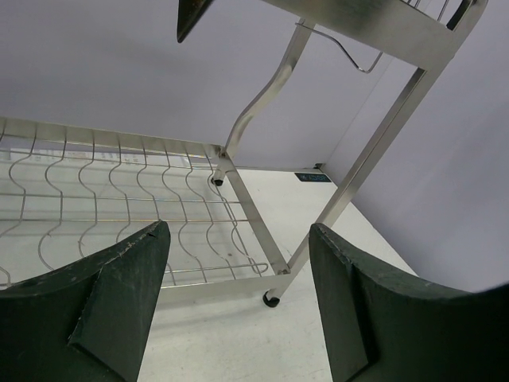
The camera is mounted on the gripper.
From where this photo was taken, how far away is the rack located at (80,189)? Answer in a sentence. The camera depth at the rack is 18.3 inches.
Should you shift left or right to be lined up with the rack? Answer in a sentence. The rack is positioned to the gripper's left.
